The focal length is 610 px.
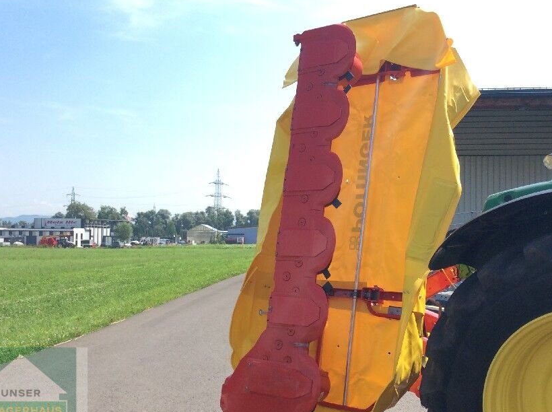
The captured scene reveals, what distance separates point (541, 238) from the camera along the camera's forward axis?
238cm

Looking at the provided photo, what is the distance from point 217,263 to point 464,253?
30123 millimetres

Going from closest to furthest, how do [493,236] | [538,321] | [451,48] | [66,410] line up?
[538,321]
[493,236]
[451,48]
[66,410]

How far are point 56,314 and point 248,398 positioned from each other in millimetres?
8947

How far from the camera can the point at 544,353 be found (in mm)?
2435

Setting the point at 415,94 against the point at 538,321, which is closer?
the point at 538,321

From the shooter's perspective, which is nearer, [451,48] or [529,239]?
[529,239]

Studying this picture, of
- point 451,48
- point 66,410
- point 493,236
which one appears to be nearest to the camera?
point 493,236

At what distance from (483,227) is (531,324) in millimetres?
510

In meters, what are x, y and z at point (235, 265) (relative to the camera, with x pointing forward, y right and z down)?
(30.08, -1.98, 2.96)

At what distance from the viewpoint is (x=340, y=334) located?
353 cm

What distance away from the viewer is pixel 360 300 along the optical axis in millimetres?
3518

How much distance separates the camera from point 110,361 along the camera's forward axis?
6.98m

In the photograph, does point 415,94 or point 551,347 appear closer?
point 551,347

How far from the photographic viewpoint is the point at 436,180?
9.58 feet

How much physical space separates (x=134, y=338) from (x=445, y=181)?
21.6ft

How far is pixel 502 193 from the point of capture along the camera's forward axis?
327 cm

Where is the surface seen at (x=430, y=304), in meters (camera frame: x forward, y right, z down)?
(5.27, 1.35, 0.86)

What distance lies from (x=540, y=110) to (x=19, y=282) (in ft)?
51.6

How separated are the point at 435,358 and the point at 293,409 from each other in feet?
2.61

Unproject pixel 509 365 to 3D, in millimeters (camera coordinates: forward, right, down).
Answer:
(2435, 944, 645)

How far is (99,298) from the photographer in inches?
547

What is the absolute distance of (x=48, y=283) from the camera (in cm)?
1847
